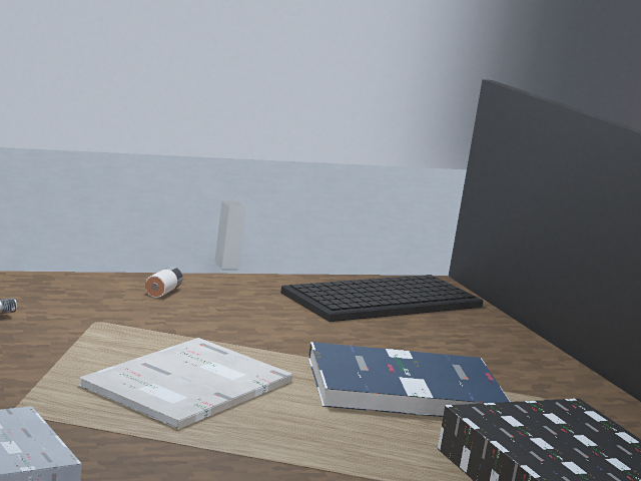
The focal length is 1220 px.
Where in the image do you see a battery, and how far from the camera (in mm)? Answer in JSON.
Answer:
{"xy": [163, 282], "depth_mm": 1763}

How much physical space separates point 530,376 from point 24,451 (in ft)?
2.479

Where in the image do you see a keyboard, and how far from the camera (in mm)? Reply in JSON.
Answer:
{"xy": [380, 297], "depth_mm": 1876}

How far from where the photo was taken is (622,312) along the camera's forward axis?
1693mm

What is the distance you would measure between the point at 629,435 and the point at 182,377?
0.520 metres

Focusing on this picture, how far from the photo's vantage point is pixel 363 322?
1799 mm

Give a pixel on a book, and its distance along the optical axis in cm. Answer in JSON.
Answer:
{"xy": [185, 382], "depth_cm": 145.3}

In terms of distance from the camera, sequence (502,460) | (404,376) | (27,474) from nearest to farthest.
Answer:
(27,474) → (502,460) → (404,376)

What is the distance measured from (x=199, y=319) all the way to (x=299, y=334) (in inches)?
5.60

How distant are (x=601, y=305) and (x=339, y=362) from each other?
419mm

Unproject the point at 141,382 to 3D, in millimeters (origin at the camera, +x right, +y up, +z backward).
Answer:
(-210, -167, -1434)

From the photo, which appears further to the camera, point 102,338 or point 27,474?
point 102,338

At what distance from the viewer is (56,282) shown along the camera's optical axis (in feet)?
5.837

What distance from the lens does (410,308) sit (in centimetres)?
186.1

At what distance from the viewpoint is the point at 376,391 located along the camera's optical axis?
58.08 inches

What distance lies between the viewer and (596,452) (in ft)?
4.301

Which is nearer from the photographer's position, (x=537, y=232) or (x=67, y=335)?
(x=67, y=335)

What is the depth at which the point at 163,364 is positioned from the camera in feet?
4.915

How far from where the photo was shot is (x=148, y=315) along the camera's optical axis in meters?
1.697

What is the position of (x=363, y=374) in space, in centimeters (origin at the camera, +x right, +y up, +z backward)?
(5.3, -16.6, -152.4)
